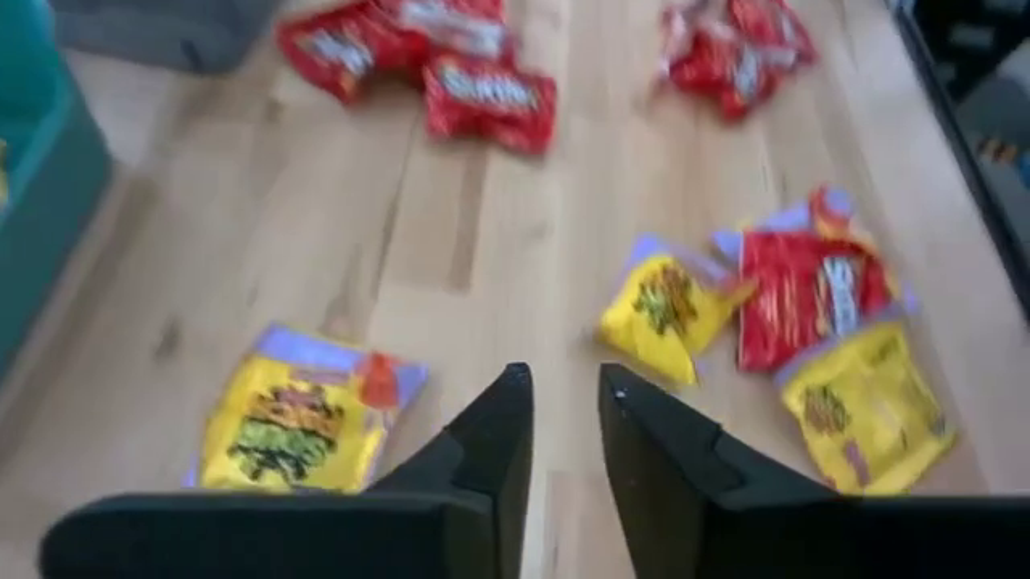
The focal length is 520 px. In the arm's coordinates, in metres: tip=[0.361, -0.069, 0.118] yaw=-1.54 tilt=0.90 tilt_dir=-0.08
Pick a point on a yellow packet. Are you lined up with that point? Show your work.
Yellow packet: at (877, 431)
Where the gripper would land if lowered straight down: (501, 493)
Gap right in the picture ≈ 0.171 m
Gap up in the picture ≈ 0.029 m
Picture right, in the arm's axes = (cos(yaw), sin(yaw)) = (cos(-1.54), sin(-1.54)) = (0.031, -1.000)
Picture up, in the arm's axes = (-sin(yaw), cos(yaw)) = (1.000, 0.031)
Move = gap right · picture right + gap up · picture up = 0.171 · (0.031, -1.000) + 0.029 · (1.000, 0.031) = (0.034, -0.170) m
Goal = tip + move = (0.361, -0.069) + (0.034, -0.170) = (0.395, -0.239) m
Distance to move = √(0.034² + (-0.170)²) = 0.173 m
Lined up (within 0.02 m)? 0.173 ≥ 0.02, so no
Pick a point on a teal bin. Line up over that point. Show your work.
Teal bin: at (58, 160)
Where the gripper would land if lowered straight down: (501, 493)
Gap right in the picture ≈ -0.194 m
Gap up in the picture ≈ 0.120 m
Picture right, in the arm's axes = (cos(yaw), sin(yaw)) = (cos(-1.54), sin(-1.54)) = (0.031, -1.000)
Picture up, in the arm's axes = (-sin(yaw), cos(yaw)) = (1.000, 0.031)
Move = gap right · picture right + gap up · picture up = -0.194 · (0.031, -1.000) + 0.120 · (1.000, 0.031) = (0.114, 0.198) m
Goal = tip + move = (0.361, -0.069) + (0.114, 0.198) = (0.475, 0.129) m
Distance to move = √(0.114² + 0.198²) = 0.228 m
Lined up before moving (within 0.02 m)? 0.228 ≥ 0.02, so no
